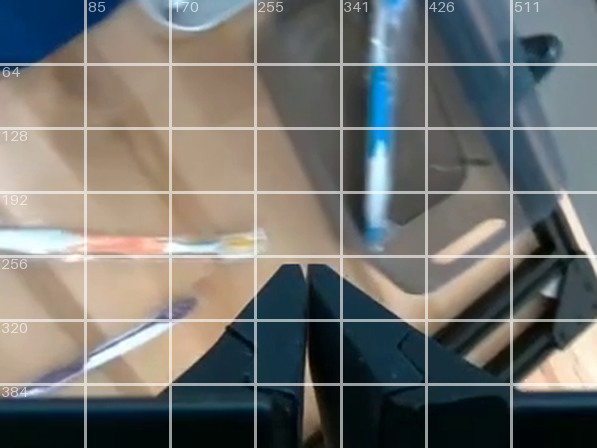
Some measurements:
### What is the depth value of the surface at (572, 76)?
about 1530 mm

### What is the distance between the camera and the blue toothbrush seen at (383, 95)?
about 353 mm

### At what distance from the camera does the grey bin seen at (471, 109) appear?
about 397 mm

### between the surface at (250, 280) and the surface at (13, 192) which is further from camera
the surface at (250, 280)

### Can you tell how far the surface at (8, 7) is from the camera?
about 284 mm

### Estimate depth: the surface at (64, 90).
about 305 mm

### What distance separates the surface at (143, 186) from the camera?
about 329 mm

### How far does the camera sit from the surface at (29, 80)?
about 297 mm

